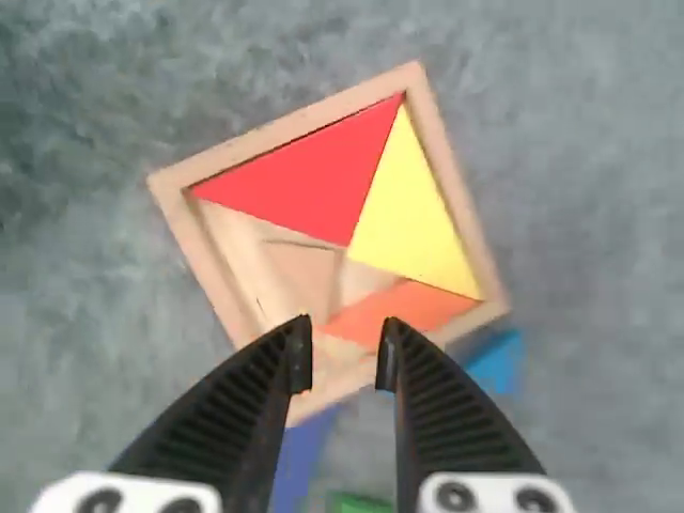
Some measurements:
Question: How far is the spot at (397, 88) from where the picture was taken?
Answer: 19.4 centimeters.

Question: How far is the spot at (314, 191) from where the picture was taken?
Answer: 19.2 centimeters.

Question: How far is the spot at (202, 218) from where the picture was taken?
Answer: 19.2 centimeters.

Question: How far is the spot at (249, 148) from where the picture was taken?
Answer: 18.7 centimeters.

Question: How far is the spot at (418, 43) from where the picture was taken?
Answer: 20.1 centimeters.

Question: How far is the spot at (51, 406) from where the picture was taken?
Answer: 19.8 centimeters.

